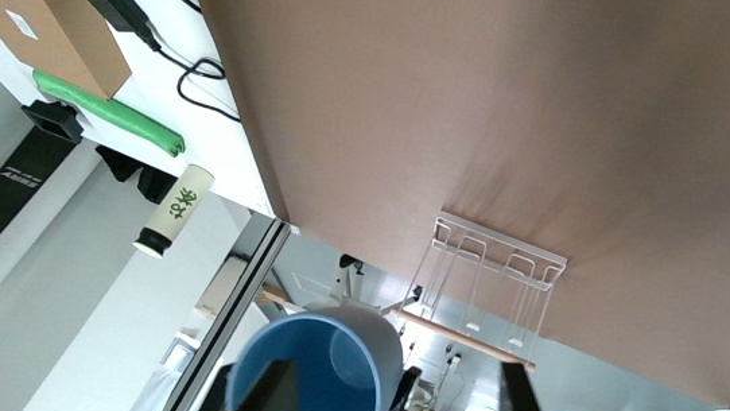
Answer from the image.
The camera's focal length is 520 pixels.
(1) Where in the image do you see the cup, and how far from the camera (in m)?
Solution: (317, 396), 0.297 m
